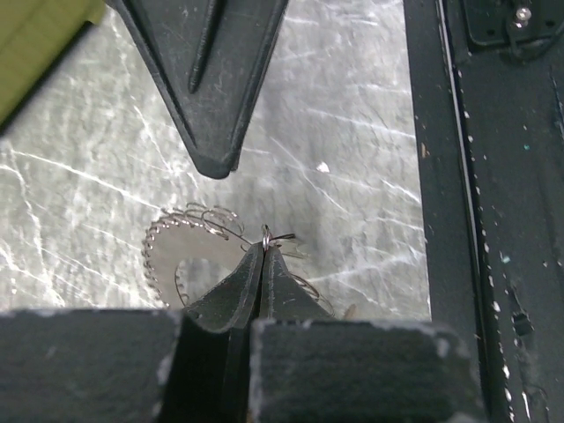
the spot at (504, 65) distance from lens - 0.264 m.
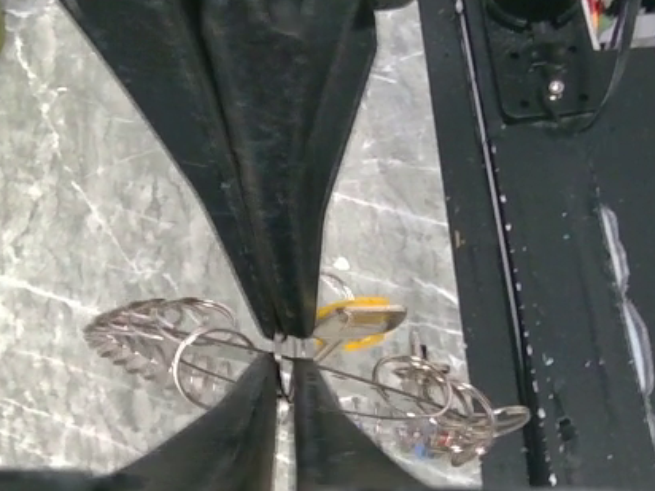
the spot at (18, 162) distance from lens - 0.464 m.
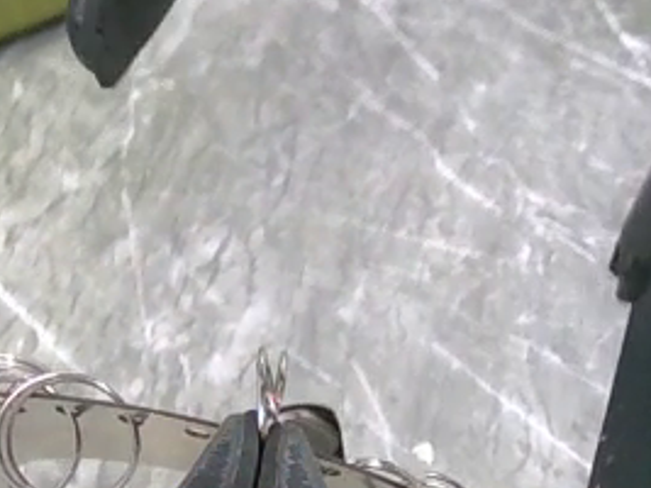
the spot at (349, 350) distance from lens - 0.452 m.
